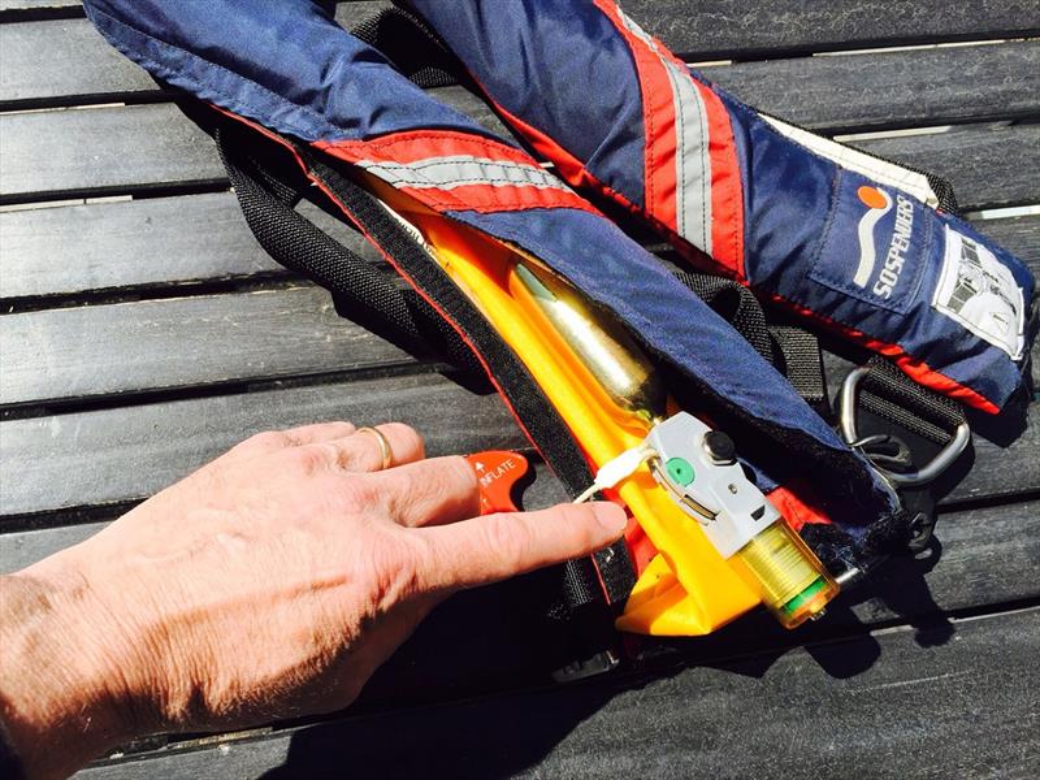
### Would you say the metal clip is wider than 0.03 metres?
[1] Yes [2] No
[1]

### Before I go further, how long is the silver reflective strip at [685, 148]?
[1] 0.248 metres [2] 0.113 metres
[2]

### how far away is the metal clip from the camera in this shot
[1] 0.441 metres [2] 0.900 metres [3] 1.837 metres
[1]

